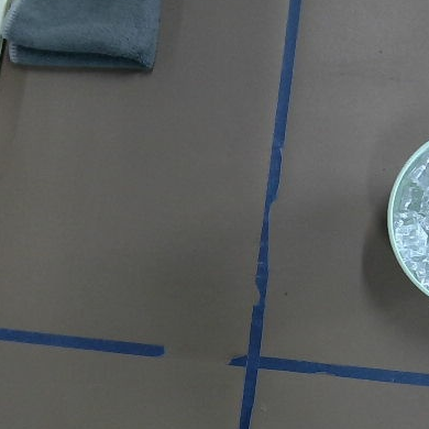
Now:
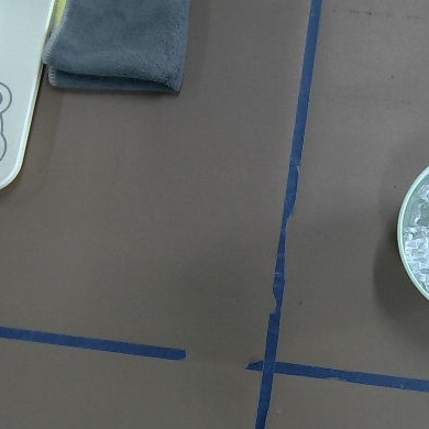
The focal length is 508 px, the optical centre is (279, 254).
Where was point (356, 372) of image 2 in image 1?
[345, 366]
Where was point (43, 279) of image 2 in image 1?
[9, 273]
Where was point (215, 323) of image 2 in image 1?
[195, 317]
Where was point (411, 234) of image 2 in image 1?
[402, 220]
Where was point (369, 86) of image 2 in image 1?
[355, 62]
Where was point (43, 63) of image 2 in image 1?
[3, 38]
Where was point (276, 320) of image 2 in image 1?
[260, 313]
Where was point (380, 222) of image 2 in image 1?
[368, 208]
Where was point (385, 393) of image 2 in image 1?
[375, 387]
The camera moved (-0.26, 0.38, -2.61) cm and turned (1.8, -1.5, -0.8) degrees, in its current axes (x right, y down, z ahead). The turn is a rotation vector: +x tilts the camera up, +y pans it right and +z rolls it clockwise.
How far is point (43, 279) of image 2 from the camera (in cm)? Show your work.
Match in image 1: (9, 273)
Lens distortion: small
Corrected for the turn = (9, 273) rotated by (-1.8, 1.5, 0.8) degrees = (25, 285)
Parallax in x = 25 − 43 = -18 px
Pixels from centre = 25 − 279 = -254 px
Depth = (focal length × move right − pixels from centre × move ahead) / parallax = (508 × (-0.26) − (-254) × (-2.61)) / (-18) = (-132.08 − 662.94) / (-18) = -795.02 / (-18) = 44.2 cm
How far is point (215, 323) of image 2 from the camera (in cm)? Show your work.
Match in image 1: (195, 317)
Lens distortion: small
Corrected for the turn = (195, 317) rotated by (-1.8, 1.5, 0.8) degrees = (207, 332)
Parallax in y = 332 − 323 = 9 px, too small to triangulate
Depth by eye ≈ 44.0 cm
